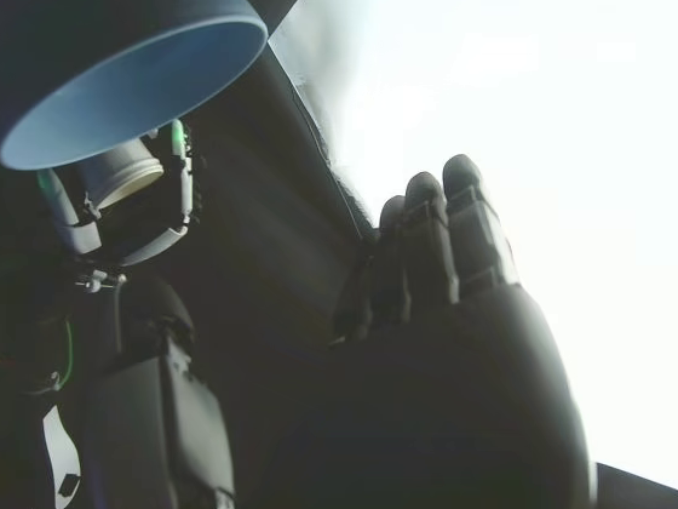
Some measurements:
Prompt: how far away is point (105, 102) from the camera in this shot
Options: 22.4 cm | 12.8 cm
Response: 22.4 cm

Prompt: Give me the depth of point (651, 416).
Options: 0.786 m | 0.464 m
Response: 0.464 m

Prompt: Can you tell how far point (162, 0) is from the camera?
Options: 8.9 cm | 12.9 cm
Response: 12.9 cm

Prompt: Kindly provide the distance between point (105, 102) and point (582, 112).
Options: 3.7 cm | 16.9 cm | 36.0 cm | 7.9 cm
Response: 36.0 cm

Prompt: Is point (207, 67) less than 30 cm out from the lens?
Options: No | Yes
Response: Yes

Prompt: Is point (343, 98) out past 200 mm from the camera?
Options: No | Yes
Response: Yes

